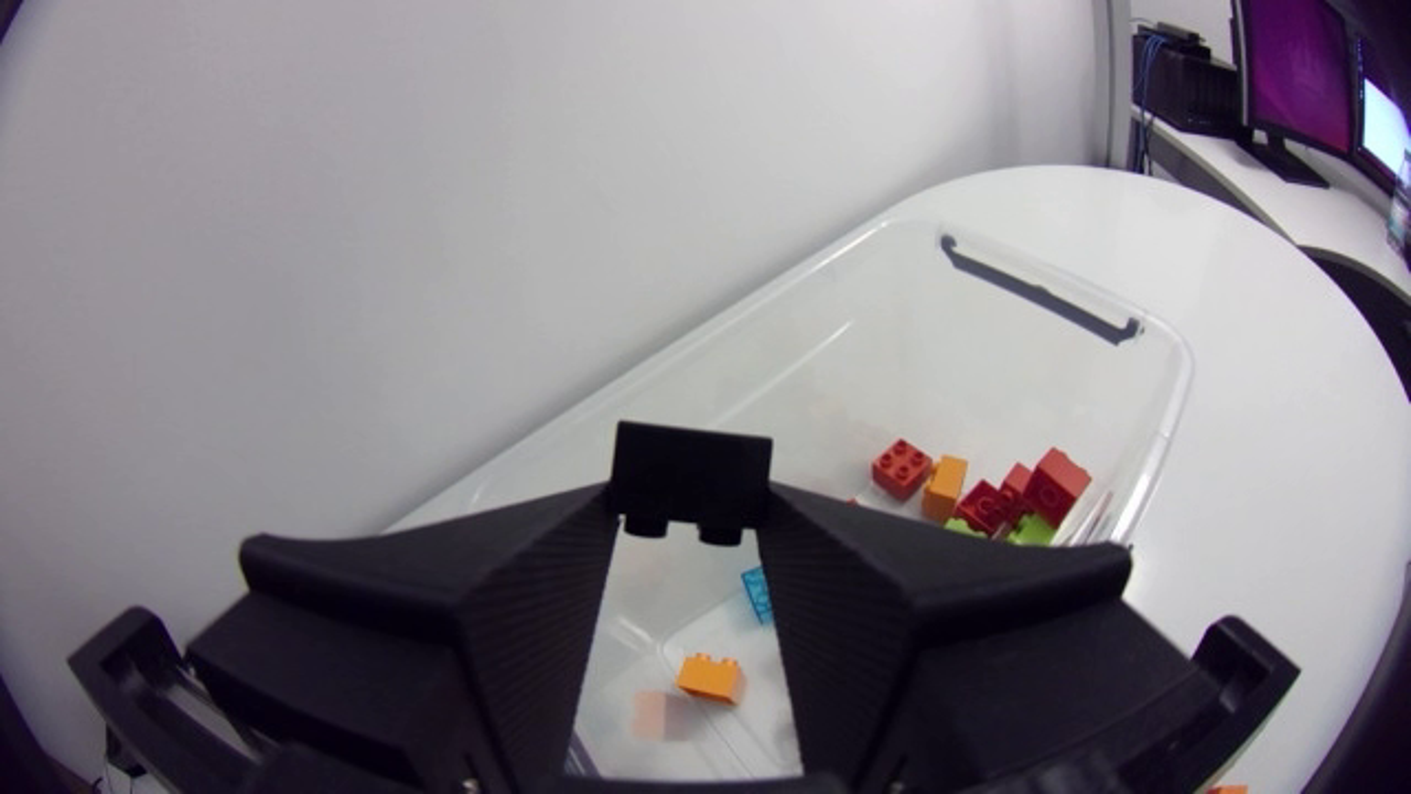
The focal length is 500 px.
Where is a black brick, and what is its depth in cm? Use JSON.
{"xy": [688, 477], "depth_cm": 10.0}
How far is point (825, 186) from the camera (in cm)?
56.8
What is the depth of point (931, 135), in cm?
63.5
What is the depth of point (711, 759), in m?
0.221
